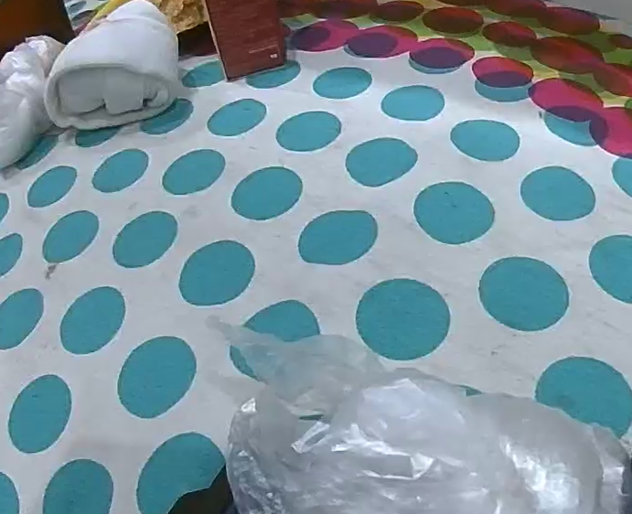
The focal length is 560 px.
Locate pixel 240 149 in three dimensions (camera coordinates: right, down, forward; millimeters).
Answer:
(-29, -40, 207)

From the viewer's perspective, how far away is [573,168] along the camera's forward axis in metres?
0.171

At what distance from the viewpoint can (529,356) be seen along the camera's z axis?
0.427ft

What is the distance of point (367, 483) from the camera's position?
0.083 m

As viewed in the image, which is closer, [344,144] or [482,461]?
[482,461]

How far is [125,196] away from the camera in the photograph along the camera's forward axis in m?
0.203

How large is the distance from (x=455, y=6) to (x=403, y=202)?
151 millimetres

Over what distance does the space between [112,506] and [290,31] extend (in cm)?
22.8

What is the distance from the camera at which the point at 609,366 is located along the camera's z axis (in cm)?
12.3

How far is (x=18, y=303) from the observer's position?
17.8cm

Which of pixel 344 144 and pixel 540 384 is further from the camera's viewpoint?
pixel 344 144

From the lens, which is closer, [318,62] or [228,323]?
[228,323]

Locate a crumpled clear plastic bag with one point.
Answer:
[443, 497]

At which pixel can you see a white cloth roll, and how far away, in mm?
(118, 80), 214 mm

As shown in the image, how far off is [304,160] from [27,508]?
142mm

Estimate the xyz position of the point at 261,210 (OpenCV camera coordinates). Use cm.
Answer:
(-1.8, -1.5, 18.2)

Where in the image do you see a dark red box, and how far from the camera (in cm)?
(241, 3), 21.7 cm

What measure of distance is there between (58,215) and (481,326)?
6.40 inches

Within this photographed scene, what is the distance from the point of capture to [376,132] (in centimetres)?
20.0

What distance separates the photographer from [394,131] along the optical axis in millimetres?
198
